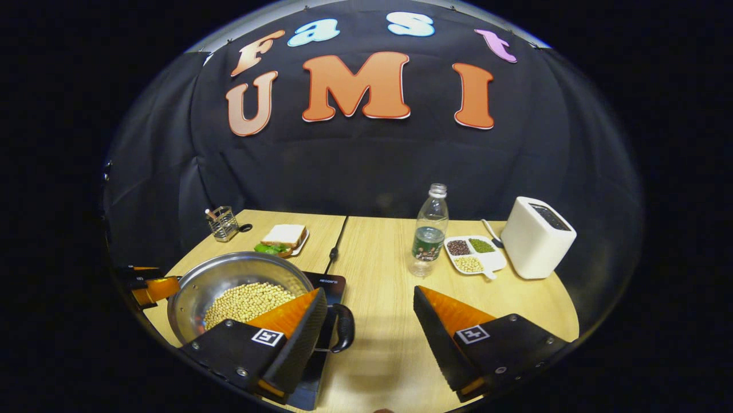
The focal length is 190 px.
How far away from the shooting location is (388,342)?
226 millimetres

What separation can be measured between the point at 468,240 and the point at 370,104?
544 millimetres

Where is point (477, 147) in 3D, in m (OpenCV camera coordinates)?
(0.381, -0.251, 0.517)

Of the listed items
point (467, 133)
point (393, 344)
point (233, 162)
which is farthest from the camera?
point (233, 162)

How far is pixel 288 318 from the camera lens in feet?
0.291

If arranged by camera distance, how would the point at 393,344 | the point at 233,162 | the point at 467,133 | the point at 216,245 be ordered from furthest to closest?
1. the point at 233,162
2. the point at 467,133
3. the point at 216,245
4. the point at 393,344

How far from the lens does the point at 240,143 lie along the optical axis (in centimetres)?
56.0

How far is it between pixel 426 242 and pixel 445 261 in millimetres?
139

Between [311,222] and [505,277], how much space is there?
23.36 inches

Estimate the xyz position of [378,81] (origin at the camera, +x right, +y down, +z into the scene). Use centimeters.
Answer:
(3.4, -46.0, 43.9)

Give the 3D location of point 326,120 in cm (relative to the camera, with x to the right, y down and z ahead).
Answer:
(-13.3, -33.4, 51.7)

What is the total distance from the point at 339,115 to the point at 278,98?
24.8cm

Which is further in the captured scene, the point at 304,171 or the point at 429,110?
the point at 304,171

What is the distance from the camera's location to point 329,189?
0.641 m

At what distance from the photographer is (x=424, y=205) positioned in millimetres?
319

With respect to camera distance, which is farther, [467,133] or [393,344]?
[467,133]

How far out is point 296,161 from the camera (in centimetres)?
59.4

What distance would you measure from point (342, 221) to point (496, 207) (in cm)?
61.4

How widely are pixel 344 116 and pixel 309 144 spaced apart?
0.517ft

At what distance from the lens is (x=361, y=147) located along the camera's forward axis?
1.840 ft

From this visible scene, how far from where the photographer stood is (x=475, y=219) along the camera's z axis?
65.4cm

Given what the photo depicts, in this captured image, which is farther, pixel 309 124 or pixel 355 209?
pixel 355 209

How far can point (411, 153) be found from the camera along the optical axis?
22.03 inches
